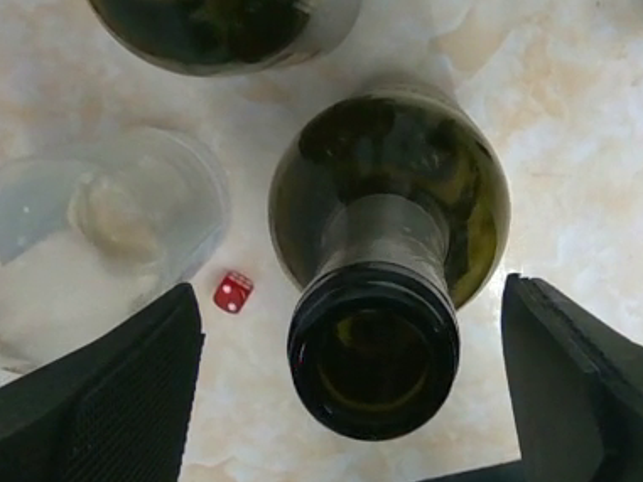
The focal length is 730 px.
What's the depth to point (x=497, y=371) (centimeters)? -> around 42.3 cm
When you look at this picture and think about how far things are from the camera, which would you say is nearer, point (x=277, y=71) or point (x=223, y=467)? -> point (x=277, y=71)
Of point (x=2, y=14) and point (x=346, y=403), is the latter farther from the camera? -> no
What's the camera's distance to point (x=392, y=310) (centimeters)? -> around 11.9 cm
